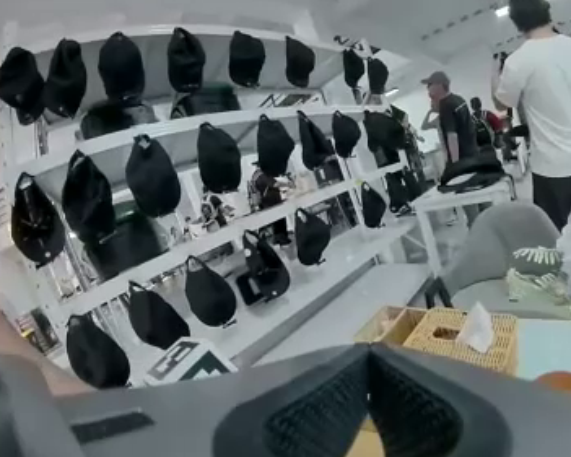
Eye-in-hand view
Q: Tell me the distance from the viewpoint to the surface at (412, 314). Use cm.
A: 46.9 cm
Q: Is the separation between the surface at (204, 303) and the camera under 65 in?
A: yes
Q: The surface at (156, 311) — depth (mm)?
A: 713 mm
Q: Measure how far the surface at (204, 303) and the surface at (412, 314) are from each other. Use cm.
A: 63.1 cm
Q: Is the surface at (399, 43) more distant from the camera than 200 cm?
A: yes
